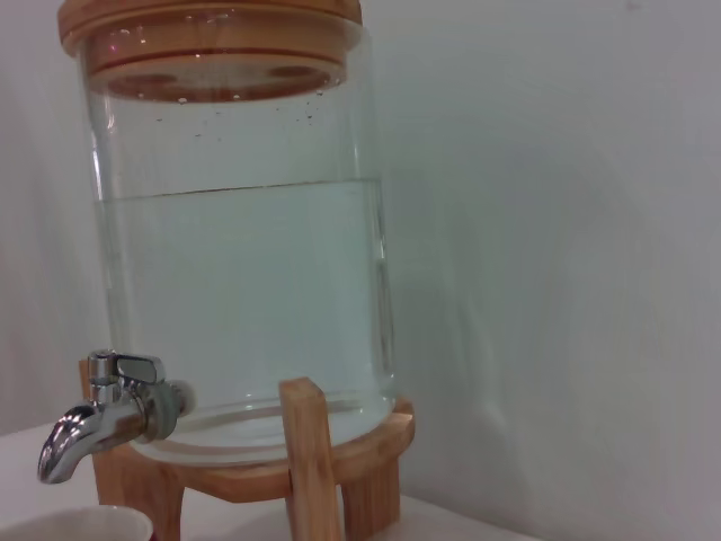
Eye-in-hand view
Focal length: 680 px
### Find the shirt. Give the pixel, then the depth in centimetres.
no shirt in this image

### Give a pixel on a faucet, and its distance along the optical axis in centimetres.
(101, 415), 31 centimetres

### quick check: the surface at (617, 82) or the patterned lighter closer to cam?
no patterned lighter in this image

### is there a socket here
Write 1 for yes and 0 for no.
0

